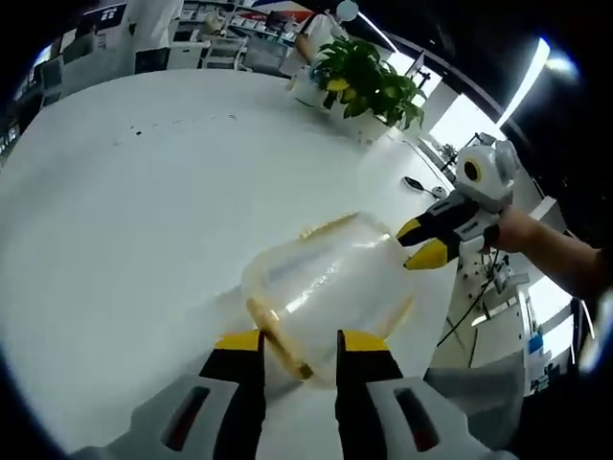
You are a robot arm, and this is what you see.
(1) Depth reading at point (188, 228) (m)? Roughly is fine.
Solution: 0.20 m.
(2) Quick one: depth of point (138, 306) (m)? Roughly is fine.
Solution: 0.13 m.
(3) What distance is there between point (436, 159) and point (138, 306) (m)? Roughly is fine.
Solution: 3.90 m.
